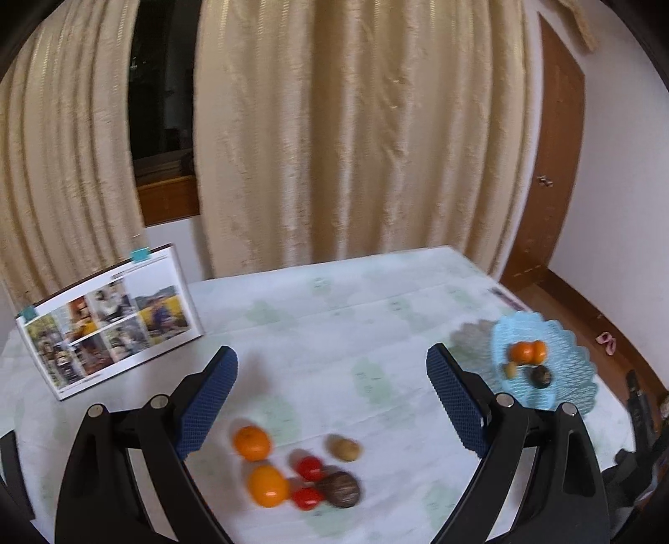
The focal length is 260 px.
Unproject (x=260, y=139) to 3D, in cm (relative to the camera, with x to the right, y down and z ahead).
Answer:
(-16.3, -30.9, 51.2)

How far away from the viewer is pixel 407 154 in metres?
0.608

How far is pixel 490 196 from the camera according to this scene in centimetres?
83.0

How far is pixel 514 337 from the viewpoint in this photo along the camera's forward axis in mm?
336

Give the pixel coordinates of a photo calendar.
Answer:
(108, 322)

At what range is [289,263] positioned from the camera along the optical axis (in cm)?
66.0

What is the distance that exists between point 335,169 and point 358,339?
1.356ft

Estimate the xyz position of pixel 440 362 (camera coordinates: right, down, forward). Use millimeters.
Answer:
(45, 36, 96)

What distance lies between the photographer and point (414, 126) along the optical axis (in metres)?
0.678

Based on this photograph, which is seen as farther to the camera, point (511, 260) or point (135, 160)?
point (511, 260)

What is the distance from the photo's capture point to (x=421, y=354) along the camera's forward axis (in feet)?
1.132

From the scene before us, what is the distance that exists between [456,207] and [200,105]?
870 mm

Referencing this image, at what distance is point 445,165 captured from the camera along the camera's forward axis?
71.7 centimetres

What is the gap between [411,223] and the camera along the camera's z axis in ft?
2.879

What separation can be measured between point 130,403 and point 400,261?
0.564 m

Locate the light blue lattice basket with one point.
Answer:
(573, 376)

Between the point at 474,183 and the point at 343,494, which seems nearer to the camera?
the point at 343,494

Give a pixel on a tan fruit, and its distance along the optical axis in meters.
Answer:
[343, 447], 0.213 meters

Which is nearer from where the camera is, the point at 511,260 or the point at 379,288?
the point at 379,288

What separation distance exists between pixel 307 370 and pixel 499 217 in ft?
3.229
